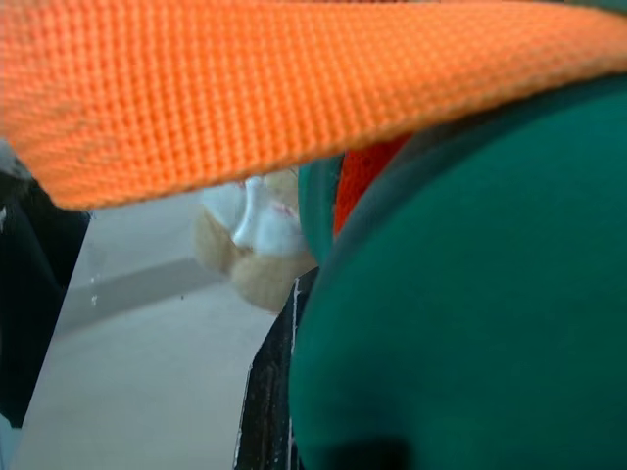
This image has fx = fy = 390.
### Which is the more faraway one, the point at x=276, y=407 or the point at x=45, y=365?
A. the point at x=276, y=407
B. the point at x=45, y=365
B. the point at x=45, y=365

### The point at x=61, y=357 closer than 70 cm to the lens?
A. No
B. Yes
B. Yes

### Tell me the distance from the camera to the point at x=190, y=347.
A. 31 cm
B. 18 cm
A. 31 cm

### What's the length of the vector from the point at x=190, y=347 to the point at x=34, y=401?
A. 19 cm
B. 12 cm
B. 12 cm

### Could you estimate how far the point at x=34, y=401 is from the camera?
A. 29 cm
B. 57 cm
A. 29 cm

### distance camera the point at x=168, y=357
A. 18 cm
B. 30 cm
B. 30 cm

